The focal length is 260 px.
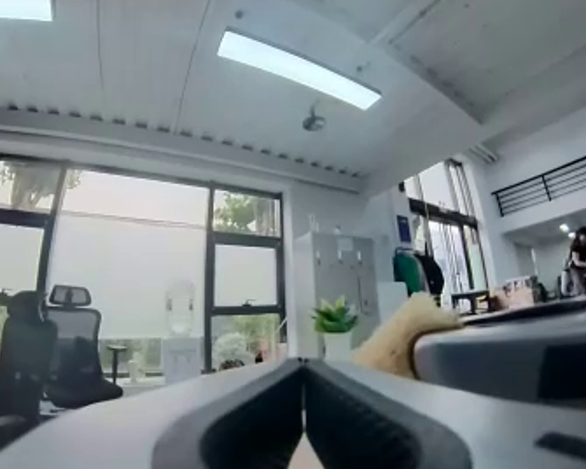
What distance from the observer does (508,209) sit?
21.319 ft

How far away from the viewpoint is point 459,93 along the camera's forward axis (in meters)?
2.12

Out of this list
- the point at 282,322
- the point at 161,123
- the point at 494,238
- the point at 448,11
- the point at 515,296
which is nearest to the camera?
the point at 448,11

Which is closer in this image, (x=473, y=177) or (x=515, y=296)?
(x=515, y=296)

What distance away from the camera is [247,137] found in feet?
9.31

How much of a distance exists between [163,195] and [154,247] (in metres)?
0.63

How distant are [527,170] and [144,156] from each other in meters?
9.06

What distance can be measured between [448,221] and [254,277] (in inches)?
195.26

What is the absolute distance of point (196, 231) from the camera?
2.99m

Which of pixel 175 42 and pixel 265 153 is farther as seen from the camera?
pixel 265 153

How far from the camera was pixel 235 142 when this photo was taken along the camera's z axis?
292.2cm

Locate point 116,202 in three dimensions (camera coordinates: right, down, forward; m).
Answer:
(-1.953, -0.351, 2.607)

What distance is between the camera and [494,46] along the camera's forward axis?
5.029 ft

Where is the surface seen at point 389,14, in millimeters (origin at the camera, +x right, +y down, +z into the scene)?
(651, -1516, 1426)

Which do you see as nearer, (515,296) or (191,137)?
(191,137)

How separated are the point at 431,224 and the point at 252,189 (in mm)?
3988

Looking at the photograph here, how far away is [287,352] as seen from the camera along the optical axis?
2.83m

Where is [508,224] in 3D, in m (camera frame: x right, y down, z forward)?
(6.356, -0.266, 6.447)

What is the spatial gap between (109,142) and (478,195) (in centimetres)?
823.6

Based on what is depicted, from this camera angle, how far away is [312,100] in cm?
230.7

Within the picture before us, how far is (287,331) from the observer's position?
3.05 metres

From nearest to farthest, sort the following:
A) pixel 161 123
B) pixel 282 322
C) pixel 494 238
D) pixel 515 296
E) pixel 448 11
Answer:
pixel 448 11
pixel 161 123
pixel 282 322
pixel 515 296
pixel 494 238

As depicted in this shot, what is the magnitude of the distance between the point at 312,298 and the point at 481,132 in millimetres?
2503
